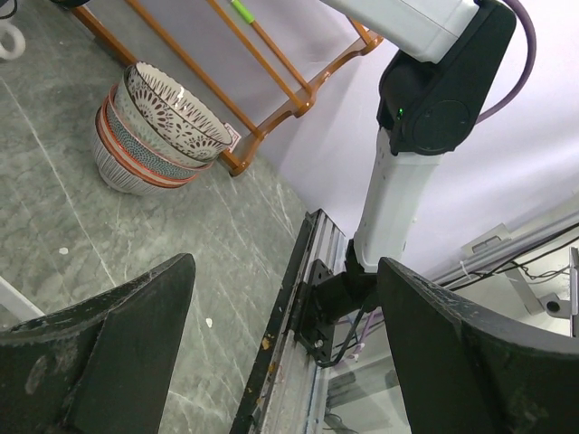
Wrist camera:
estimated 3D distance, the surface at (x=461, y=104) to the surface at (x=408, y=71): 5.8 cm
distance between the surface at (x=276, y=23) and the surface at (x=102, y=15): 28.5 cm
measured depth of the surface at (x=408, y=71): 32.0 cm
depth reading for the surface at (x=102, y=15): 54.4 cm
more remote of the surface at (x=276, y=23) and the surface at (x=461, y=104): the surface at (x=276, y=23)
